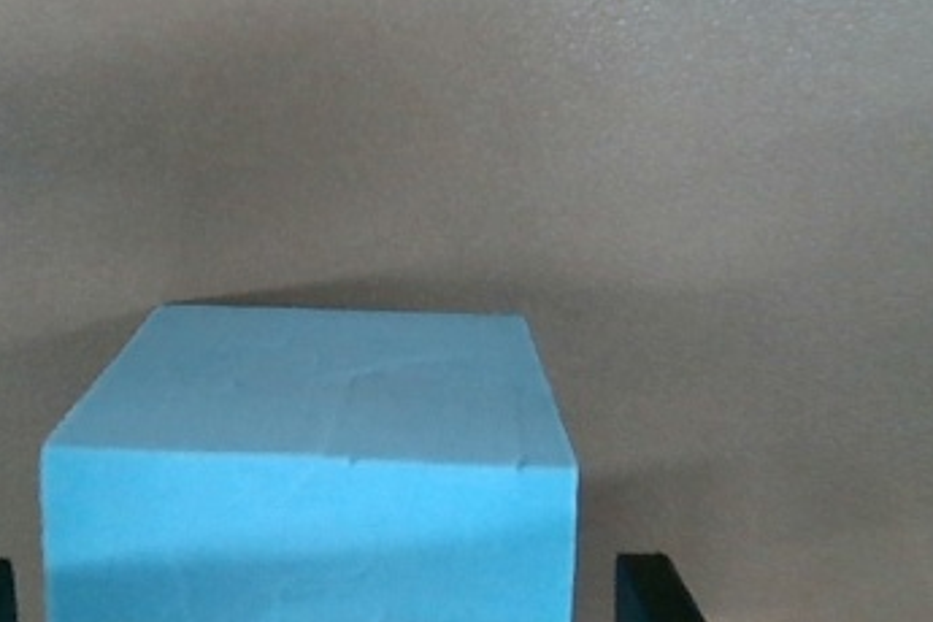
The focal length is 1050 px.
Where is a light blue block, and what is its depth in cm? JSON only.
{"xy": [309, 509], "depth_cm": 11.3}
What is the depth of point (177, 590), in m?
0.11
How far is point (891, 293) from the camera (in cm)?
16.8
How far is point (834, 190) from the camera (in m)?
0.17
